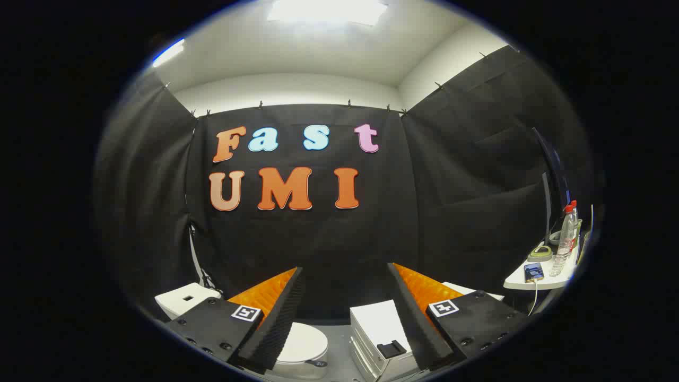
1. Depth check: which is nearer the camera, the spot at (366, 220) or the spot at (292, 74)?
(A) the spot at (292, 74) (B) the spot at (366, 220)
(B)
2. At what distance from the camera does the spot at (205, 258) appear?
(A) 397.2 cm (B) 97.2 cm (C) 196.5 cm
(B)
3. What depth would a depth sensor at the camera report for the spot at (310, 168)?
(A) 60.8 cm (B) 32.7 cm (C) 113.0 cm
(C)
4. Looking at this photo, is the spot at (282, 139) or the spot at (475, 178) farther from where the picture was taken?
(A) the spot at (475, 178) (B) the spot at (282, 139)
(B)
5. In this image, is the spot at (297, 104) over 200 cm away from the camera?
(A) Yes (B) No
(B)
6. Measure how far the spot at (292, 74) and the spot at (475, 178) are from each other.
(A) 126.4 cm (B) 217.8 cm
(B)
